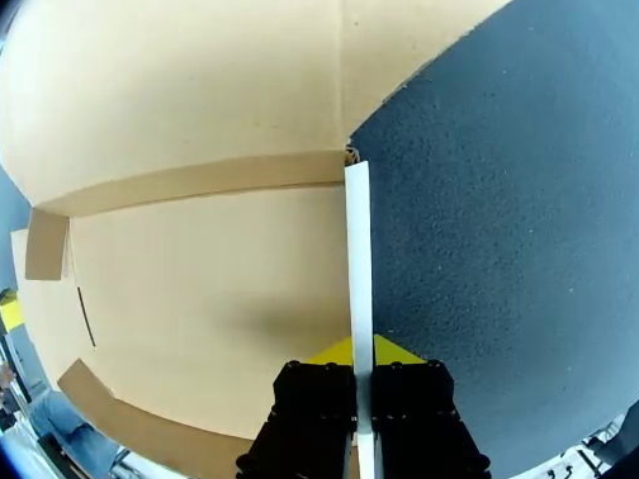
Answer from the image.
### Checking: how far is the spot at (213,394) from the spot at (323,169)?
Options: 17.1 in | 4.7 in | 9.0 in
4.7 in

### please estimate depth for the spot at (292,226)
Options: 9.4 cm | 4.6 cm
9.4 cm

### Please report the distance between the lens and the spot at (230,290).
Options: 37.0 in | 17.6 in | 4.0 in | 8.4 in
4.0 in

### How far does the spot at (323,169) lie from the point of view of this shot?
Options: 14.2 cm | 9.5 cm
9.5 cm

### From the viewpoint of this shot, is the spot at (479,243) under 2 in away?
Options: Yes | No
No

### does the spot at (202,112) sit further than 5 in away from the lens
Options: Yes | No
No

